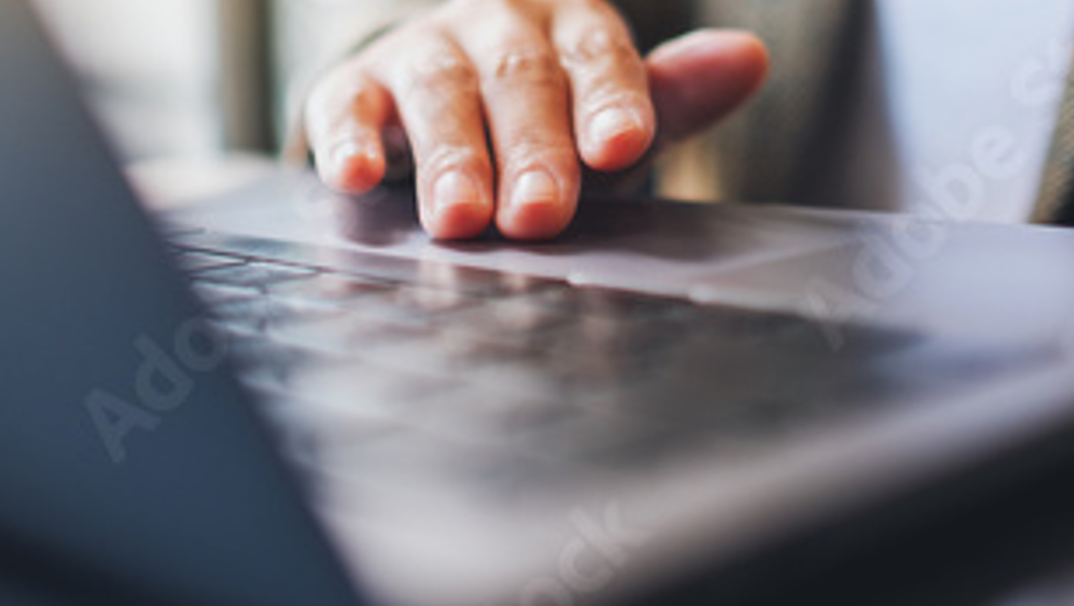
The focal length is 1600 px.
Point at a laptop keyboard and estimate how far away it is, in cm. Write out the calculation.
Pixel: (537, 369)
Edges: (229, 348), (1026, 362)
Span in the image = √((1026 − 229)² + (362 − 348)²) = 797 px
Real span ≈ 21.0 cm
Depth = focal length × real span ÷ span in the image = 1600 × 21.0 ÷ 797 = 42.2 cm
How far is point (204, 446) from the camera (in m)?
0.378
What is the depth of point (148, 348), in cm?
40.2
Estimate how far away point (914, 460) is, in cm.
37.2
